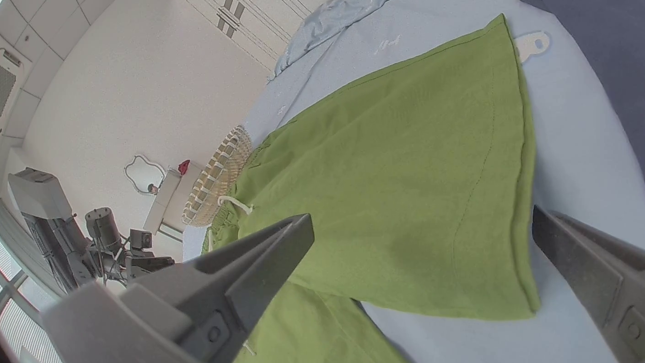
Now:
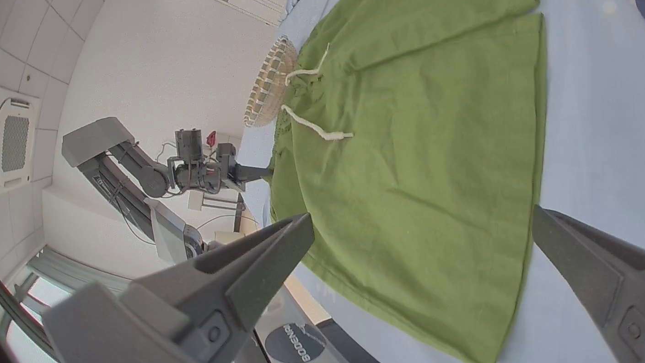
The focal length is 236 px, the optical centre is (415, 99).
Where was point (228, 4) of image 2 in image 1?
[230, 40]
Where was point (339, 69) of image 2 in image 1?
hidden
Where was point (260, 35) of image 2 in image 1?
[255, 79]
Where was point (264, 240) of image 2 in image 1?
on the gripper
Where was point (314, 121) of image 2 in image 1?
hidden
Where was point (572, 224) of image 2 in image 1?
on the gripper
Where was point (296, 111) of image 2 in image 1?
hidden
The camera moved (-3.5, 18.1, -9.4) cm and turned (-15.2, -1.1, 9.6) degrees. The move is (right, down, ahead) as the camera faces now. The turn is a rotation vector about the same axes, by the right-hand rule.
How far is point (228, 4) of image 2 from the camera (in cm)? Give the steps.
In image 1: (230, 40)
Lens distortion: too large to triangulate
Depth by eye ≈ 192.1 cm
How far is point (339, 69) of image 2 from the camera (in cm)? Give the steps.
In image 1: hidden, so can't triangulate
Depth by eye ≈ 33.1 cm
